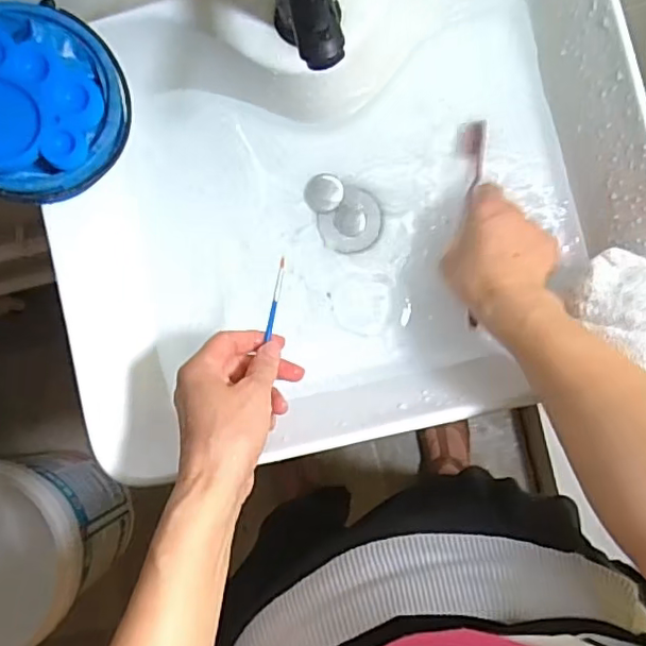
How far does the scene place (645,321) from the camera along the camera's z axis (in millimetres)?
423

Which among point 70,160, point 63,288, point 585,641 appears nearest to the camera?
point 585,641

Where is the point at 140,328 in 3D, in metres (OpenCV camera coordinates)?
(-0.158, 0.005, 0.547)

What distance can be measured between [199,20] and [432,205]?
247 mm

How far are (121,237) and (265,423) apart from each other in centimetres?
23.4

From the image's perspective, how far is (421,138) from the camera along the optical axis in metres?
0.57

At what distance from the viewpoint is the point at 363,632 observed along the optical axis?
34.2 centimetres

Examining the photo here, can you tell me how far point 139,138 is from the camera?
557mm

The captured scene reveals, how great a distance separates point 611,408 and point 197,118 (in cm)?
42.2

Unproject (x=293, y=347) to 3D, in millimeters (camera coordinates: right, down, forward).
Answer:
(-26, 22, 562)

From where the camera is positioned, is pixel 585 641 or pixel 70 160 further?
pixel 70 160

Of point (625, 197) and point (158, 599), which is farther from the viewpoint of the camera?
point (625, 197)

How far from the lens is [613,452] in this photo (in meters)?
0.34

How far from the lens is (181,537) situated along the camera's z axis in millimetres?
362

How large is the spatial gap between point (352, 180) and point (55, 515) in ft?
2.51

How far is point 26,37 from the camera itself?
1.536ft

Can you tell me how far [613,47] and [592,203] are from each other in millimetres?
119

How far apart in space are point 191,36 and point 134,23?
0.160 feet

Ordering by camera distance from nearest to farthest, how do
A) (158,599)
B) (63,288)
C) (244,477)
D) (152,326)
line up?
(158,599) < (244,477) < (63,288) < (152,326)

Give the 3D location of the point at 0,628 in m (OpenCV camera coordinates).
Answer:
(-0.616, 0.583, 1.208)

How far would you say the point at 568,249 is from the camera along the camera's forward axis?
54.3 centimetres

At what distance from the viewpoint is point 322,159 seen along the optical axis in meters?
0.58
